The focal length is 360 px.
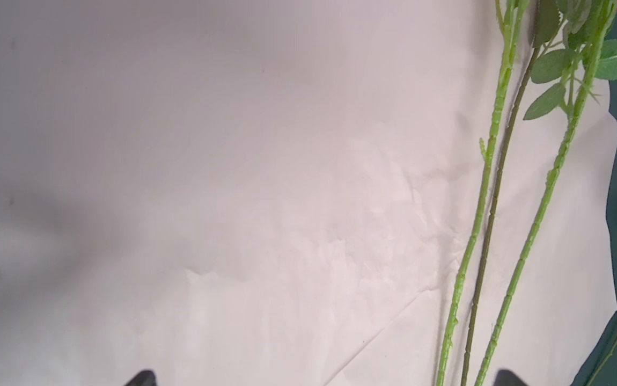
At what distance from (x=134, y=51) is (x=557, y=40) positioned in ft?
1.07

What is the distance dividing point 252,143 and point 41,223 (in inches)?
3.47

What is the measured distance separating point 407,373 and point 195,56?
0.763 ft

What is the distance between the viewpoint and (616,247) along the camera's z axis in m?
0.44

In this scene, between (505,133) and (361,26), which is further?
(505,133)

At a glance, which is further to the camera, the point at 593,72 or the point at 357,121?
the point at 593,72

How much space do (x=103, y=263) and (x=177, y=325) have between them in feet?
0.14

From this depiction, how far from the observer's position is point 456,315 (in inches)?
10.87

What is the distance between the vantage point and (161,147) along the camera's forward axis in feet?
0.52

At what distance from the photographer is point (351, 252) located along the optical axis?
0.705ft

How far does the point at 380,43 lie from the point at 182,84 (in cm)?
11.6

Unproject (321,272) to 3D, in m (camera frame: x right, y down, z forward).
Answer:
(0.008, 0.042, 0.205)

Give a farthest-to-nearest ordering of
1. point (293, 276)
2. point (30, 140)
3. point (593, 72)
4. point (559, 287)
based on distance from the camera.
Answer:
point (559, 287)
point (593, 72)
point (293, 276)
point (30, 140)

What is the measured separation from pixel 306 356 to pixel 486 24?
25.0 cm

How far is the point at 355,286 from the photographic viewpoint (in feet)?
0.72

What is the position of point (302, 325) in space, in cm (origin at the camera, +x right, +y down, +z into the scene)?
(-0.2, 6.9, 20.3)

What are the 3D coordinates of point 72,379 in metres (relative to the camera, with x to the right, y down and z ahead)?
(-0.095, 0.070, 0.151)

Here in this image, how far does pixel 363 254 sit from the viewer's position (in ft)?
0.72

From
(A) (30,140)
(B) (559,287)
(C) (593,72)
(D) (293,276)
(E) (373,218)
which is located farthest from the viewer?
(B) (559,287)

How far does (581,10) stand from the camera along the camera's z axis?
0.25 m

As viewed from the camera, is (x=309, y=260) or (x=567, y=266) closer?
(x=309, y=260)

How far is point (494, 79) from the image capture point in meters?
0.27

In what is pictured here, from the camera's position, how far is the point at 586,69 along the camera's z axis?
0.25 metres
